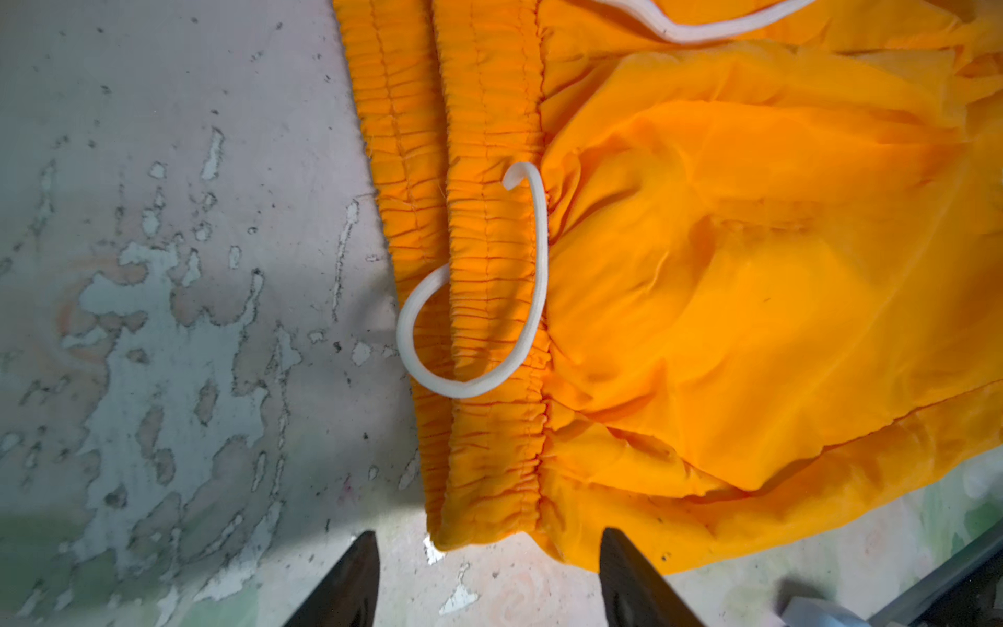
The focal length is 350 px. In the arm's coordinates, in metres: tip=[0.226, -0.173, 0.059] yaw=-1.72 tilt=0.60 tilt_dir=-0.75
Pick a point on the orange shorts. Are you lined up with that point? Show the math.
Orange shorts: pixel (733, 298)
Going straight down, the gripper lands at: (454, 501)
Error right in the picture ≈ 0.121 m
Error up in the picture ≈ 0.069 m
Picture right, in the arm's axes = (cos(yaw), sin(yaw)) = (cos(-1.72), sin(-1.72)) = (-0.149, -0.989)
Picture up, in the arm's axes = (-sin(yaw), cos(yaw)) = (0.989, -0.149)
Move = error right · picture right + error up · picture up = 0.121 · (-0.149, -0.989) + 0.069 · (0.989, -0.149) = (0.050, -0.130) m
Target = tip + move = (0.226, -0.173) + (0.050, -0.130) = (0.276, -0.303) m
Length of the move = √(0.050² + (-0.130)²) = 0.139 m
Lined up (within 0.02 m)? 0.139 ≥ 0.02, so no
